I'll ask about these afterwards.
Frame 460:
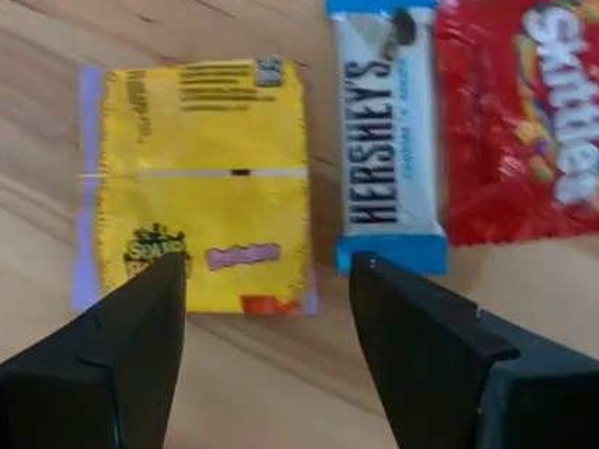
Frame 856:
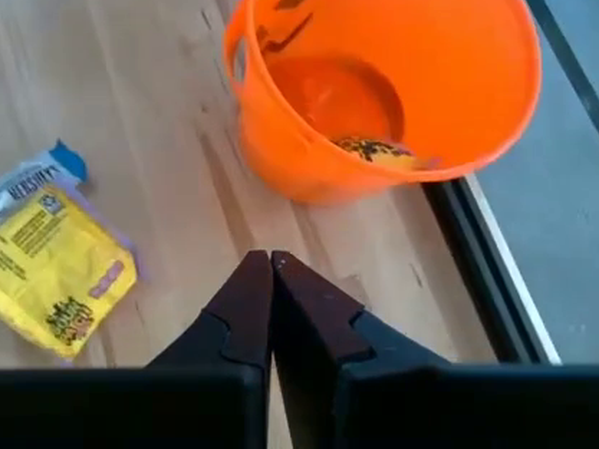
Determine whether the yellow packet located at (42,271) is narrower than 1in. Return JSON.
{"answer": false}

